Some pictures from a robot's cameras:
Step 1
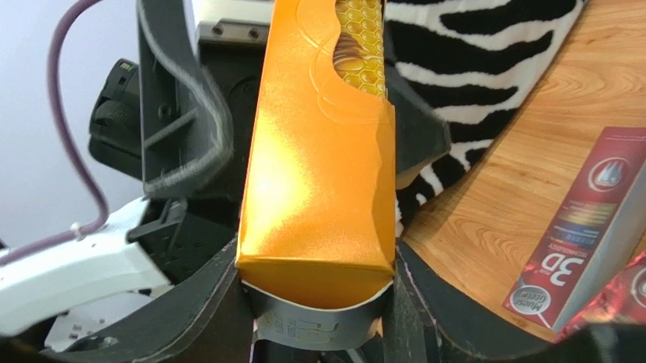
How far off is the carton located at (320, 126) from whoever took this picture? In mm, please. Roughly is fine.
137
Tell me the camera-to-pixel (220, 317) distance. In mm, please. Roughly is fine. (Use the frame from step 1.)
103
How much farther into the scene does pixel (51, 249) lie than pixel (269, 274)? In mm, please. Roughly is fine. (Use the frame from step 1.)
281
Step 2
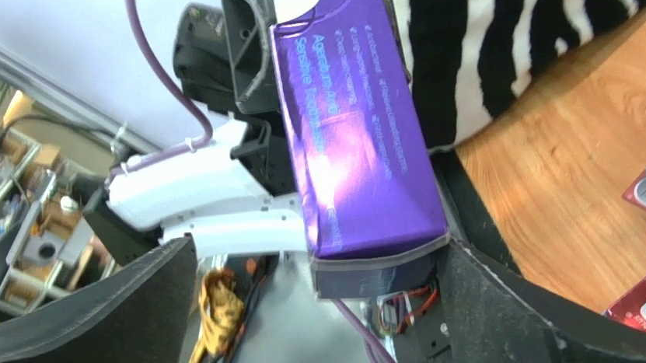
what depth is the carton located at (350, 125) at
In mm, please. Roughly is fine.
156
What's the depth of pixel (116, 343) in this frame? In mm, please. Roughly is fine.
95
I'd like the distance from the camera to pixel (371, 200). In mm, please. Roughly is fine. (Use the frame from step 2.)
144
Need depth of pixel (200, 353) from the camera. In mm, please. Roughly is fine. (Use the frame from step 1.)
89
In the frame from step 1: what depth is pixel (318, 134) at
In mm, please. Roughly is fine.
135
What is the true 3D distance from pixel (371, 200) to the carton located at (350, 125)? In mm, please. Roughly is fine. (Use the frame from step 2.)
26
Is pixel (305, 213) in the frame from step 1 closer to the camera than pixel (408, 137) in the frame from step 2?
yes
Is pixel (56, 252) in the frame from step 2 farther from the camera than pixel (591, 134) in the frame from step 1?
yes
